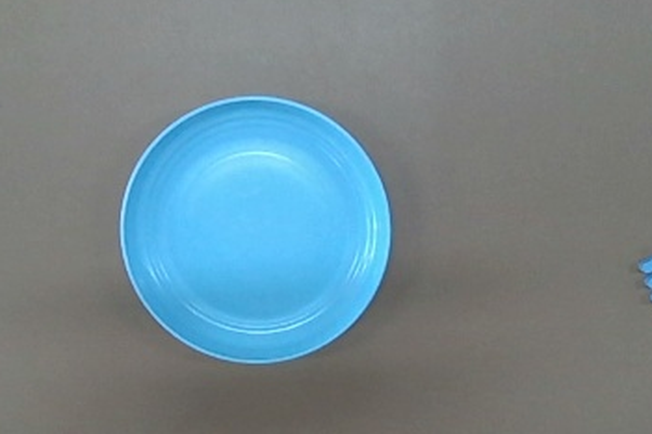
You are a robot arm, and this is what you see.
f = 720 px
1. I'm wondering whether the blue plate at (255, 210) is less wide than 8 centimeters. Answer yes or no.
no
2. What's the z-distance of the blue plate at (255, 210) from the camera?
54.2 centimeters
